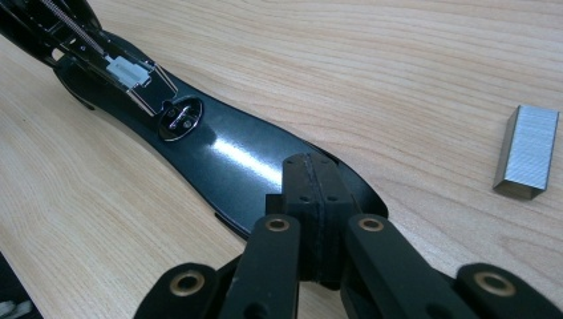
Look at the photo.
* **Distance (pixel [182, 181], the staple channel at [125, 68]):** 6.1 cm
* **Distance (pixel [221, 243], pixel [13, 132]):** 19.3 cm
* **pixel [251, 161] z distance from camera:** 13.0 cm
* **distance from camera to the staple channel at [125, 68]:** 13.6 cm
